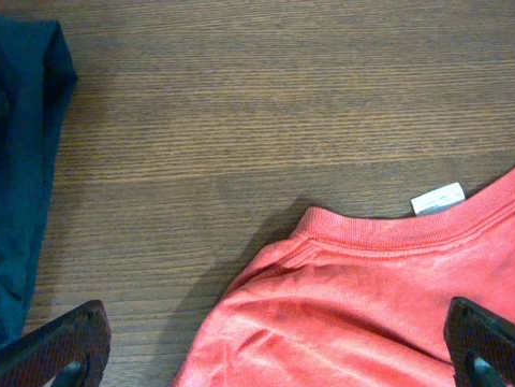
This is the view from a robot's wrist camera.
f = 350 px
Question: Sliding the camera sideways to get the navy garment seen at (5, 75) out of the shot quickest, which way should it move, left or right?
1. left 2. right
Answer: 2.

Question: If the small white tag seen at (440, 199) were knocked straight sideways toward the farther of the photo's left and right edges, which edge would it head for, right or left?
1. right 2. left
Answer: 2.

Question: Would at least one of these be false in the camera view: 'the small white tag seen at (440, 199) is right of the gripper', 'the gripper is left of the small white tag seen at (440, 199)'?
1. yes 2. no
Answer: 2.

